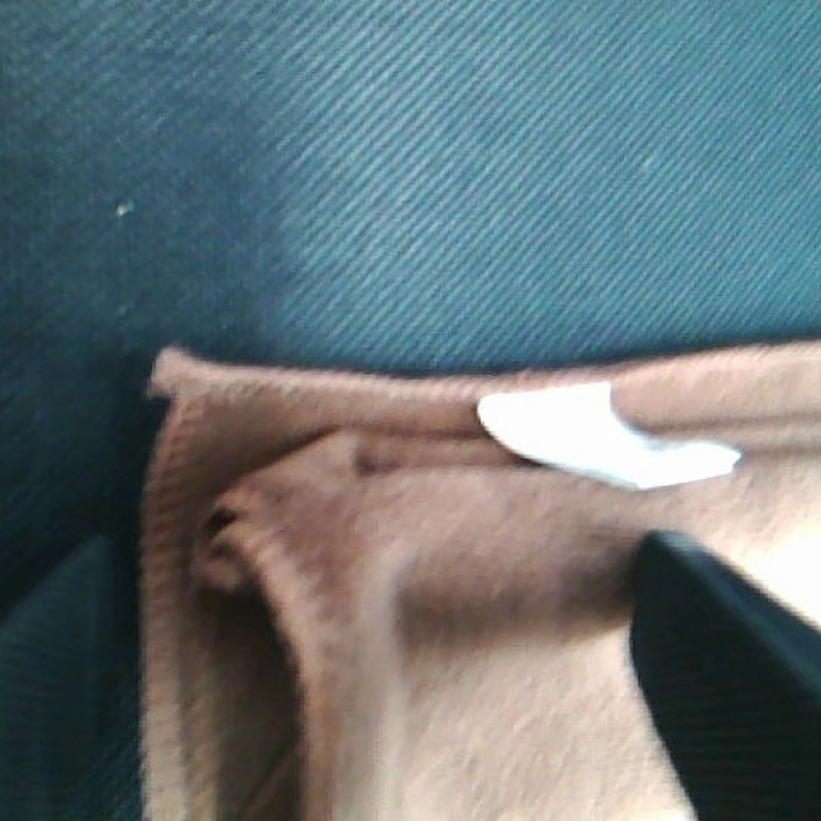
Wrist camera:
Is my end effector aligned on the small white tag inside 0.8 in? no
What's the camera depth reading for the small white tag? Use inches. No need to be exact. approximately 5 in
